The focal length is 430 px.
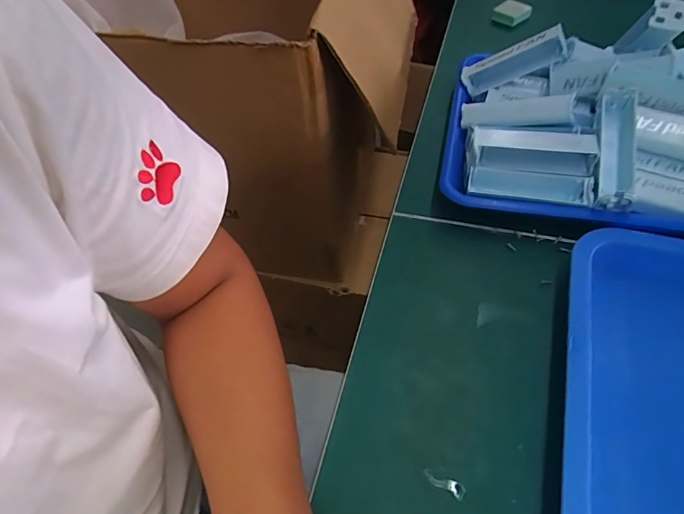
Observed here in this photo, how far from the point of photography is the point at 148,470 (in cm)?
26.9

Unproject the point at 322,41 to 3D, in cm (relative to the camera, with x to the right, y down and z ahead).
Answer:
(-1.8, -20.0, 40.4)

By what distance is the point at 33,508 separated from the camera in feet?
0.68

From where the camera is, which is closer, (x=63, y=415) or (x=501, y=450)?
(x=63, y=415)

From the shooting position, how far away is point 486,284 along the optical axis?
355mm

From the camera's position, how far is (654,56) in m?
0.40

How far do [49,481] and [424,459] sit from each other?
20.8 cm

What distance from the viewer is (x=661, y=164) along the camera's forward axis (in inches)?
14.82

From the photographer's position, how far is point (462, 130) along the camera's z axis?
43.7 cm

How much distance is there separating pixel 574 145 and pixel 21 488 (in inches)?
16.62

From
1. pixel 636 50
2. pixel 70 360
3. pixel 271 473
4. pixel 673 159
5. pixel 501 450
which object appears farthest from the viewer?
pixel 636 50

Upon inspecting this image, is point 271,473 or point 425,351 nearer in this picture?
point 271,473

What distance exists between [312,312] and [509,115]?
1.937ft

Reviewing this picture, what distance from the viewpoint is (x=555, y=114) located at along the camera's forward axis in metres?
0.40

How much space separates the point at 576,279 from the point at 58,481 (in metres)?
0.35

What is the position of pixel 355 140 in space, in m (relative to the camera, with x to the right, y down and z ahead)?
(0.021, -0.188, 0.700)

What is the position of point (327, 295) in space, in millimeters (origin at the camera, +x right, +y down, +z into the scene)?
(-28, 78, 875)

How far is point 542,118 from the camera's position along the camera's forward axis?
15.93 inches

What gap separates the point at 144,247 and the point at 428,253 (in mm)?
232

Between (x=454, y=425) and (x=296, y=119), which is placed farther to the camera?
(x=296, y=119)

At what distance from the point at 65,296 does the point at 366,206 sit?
0.65m

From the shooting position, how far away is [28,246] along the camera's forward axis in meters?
0.18

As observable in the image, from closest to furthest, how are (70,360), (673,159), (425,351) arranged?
(70,360), (425,351), (673,159)
